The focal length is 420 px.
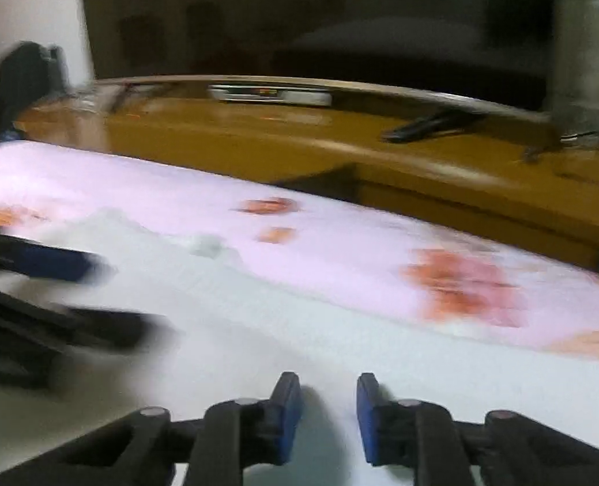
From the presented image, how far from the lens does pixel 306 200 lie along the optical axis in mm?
301

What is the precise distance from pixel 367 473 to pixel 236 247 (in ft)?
0.518

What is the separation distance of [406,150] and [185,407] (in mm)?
522

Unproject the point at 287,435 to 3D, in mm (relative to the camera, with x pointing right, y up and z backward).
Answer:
(-3, -46, -96)

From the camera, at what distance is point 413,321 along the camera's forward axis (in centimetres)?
19.3

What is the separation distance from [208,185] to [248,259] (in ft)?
0.380

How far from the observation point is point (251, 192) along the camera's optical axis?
1.050ft

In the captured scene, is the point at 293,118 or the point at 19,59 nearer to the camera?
the point at 293,118

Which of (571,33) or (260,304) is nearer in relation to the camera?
(260,304)

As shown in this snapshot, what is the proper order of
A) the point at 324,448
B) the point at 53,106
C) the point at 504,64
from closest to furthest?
1. the point at 324,448
2. the point at 504,64
3. the point at 53,106

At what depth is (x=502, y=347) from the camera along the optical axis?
0.173m

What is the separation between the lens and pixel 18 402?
159mm

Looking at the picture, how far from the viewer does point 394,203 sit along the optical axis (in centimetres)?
59.1

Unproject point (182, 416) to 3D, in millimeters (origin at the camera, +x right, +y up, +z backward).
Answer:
(-48, -68, -156)

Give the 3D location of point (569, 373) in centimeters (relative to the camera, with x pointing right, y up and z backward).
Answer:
(11.9, -5.6, -15.5)

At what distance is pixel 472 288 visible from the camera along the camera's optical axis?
0.212 m

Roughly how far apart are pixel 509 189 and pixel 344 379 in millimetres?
429

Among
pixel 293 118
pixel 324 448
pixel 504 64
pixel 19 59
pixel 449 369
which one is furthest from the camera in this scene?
pixel 19 59

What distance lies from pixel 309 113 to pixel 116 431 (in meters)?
0.766

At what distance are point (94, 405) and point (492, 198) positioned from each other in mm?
492

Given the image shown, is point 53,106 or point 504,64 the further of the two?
point 53,106

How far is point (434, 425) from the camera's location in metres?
0.080

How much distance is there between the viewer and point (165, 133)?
0.810 meters
